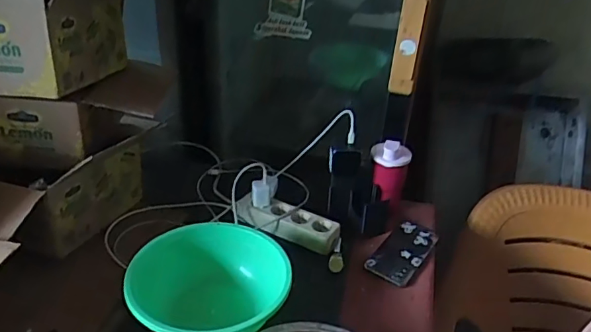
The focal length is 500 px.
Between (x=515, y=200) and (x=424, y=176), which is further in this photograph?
(x=424, y=176)

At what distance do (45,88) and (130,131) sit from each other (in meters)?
0.27

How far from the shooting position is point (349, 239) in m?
0.95

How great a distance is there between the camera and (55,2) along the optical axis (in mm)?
698

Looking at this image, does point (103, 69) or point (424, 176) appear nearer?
point (103, 69)

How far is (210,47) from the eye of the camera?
1.27 metres

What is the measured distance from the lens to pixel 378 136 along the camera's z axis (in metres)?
1.17

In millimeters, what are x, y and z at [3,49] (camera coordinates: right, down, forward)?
(-419, -168, 716)

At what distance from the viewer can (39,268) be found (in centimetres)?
78.3

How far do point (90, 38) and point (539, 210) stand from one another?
3.225 feet

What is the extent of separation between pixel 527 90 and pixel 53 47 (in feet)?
4.30

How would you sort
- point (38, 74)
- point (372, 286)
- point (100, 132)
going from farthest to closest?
point (100, 132) > point (372, 286) > point (38, 74)

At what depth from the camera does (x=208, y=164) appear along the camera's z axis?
1143mm

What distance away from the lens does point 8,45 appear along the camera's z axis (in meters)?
0.71

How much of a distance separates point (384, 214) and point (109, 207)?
51.2 centimetres

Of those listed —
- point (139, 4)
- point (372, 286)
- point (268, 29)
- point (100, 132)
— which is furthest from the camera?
point (139, 4)

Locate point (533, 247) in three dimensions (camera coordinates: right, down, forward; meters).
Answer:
(0.530, 0.181, 1.122)

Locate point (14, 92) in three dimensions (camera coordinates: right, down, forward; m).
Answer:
(-0.421, -0.111, 0.747)

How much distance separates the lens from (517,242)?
3.662 ft

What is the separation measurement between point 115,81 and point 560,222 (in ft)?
3.27

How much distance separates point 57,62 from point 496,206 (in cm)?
89.9

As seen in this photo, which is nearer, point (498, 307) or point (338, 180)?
point (338, 180)

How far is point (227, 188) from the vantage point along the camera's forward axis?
104.6 centimetres
